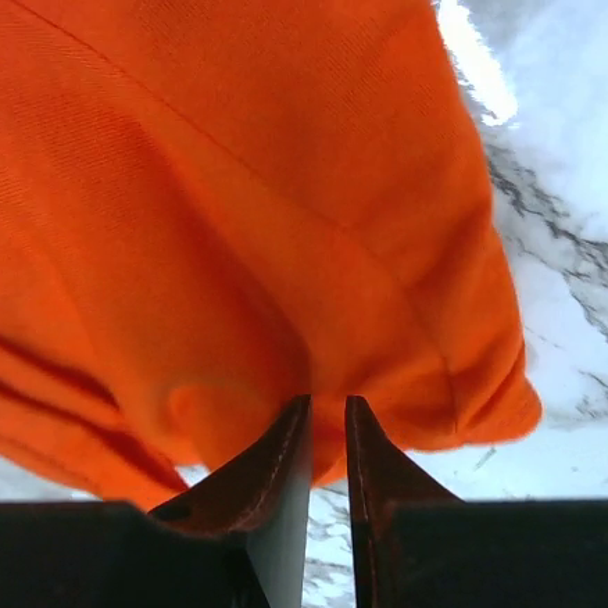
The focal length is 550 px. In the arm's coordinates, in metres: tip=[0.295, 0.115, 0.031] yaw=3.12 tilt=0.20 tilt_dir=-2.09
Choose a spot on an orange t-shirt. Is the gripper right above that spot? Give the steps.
Orange t-shirt: pixel (188, 214)
Where the gripper would land: (327, 391)
Error right in the picture: about -0.028 m
Error up in the picture: about 0.054 m
Picture right, in the arm's axes = (cos(yaw), sin(yaw)) = (cos(3.12), sin(3.12)) = (-1.000, 0.022)
Picture up, in the arm's axes = (-sin(yaw), cos(yaw)) = (-0.022, -1.000)
Move = error right * picture right + error up * picture up = -0.028 * (-1.000, 0.022) + 0.054 * (-0.022, -1.000) = (0.027, -0.055) m
Goal = tip + move = (0.295, 0.115) + (0.027, -0.055) = (0.322, 0.060) m
Length of the move = sqrt(0.027^2 + (-0.055)^2) = 0.061 m
Lined up (within 0.02 m)? 0.061 >= 0.02, so no
